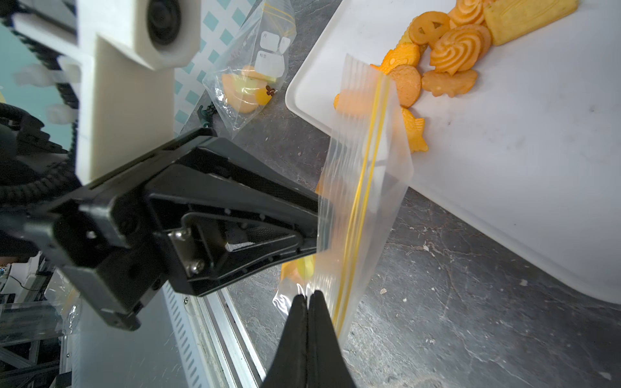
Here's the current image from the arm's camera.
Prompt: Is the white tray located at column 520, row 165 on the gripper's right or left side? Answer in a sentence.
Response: For the white tray located at column 520, row 165, it's right.

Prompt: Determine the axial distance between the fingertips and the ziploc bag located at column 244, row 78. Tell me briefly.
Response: Around 11.6 in forward.

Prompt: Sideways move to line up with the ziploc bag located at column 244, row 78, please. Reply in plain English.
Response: Roughly 3.7 in to the left for the ziploc bag located at column 244, row 78.

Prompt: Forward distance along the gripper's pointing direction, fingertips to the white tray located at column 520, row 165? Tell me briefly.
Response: The white tray located at column 520, row 165: 4.0 in.

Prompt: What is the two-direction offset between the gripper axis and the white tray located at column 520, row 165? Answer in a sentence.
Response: The sideways and vertical offset from the gripper's axis to the white tray located at column 520, row 165 is 6.8 in to the right and 1.0 in up.

